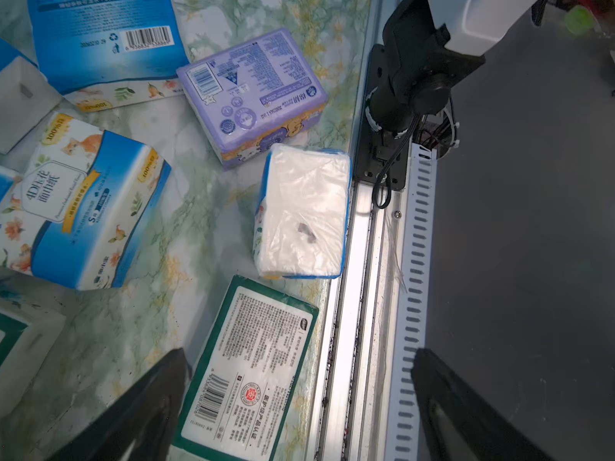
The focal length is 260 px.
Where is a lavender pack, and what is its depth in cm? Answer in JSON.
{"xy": [252, 95], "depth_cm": 27.4}
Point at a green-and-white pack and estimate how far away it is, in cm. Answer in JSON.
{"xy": [248, 376], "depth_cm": 23.6}
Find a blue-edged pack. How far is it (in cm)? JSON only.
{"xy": [302, 215], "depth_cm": 19.0}
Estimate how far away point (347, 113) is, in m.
0.36
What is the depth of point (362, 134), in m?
0.35
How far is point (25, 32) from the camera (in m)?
0.31
